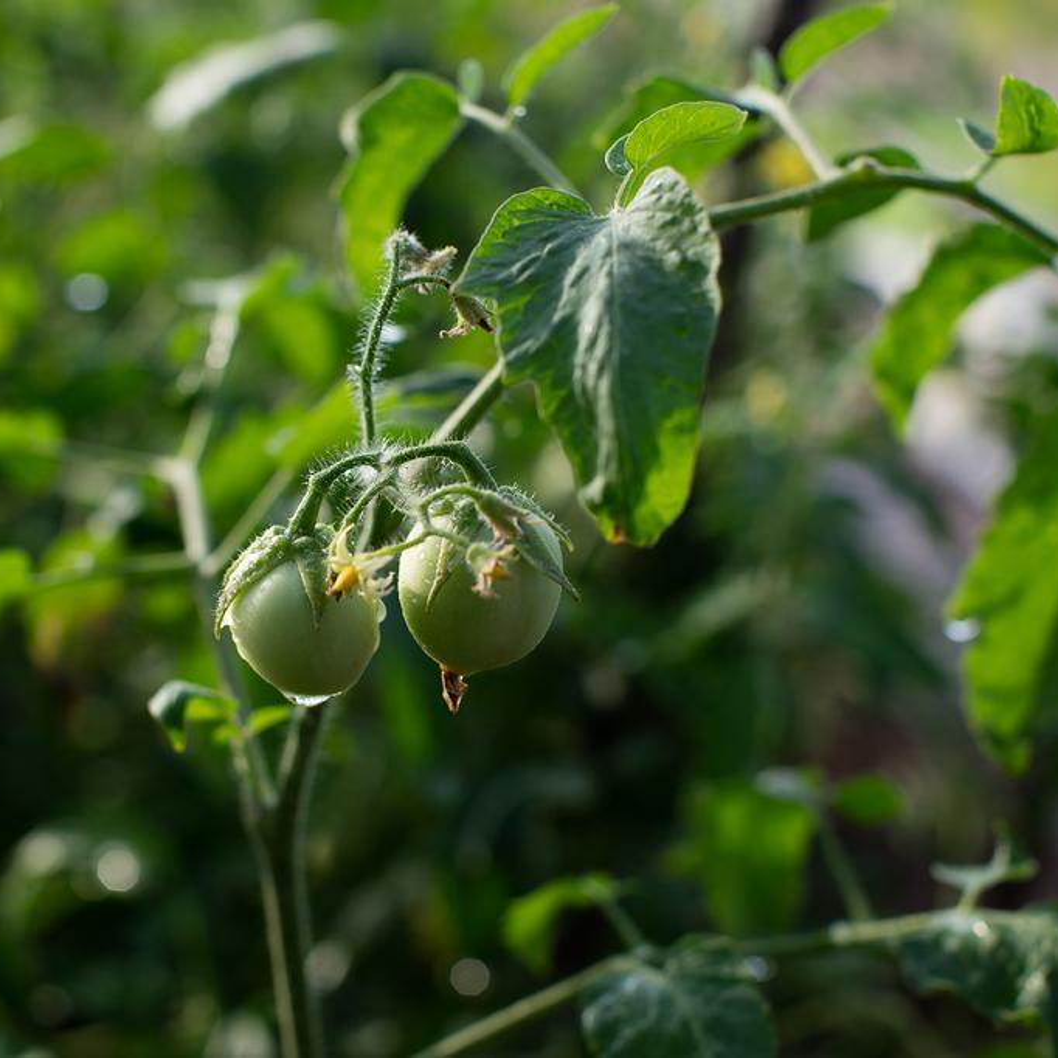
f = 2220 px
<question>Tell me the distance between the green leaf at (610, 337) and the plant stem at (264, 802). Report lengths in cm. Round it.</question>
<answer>Roughly 13 cm.</answer>
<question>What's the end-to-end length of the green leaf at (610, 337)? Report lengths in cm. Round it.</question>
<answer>around 5 cm</answer>
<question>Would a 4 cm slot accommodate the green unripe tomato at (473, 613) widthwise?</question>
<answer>yes</answer>
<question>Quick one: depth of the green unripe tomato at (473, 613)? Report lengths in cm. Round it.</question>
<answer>About 33 cm.</answer>
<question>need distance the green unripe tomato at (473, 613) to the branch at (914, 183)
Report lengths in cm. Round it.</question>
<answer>That's roughly 12 cm.</answer>
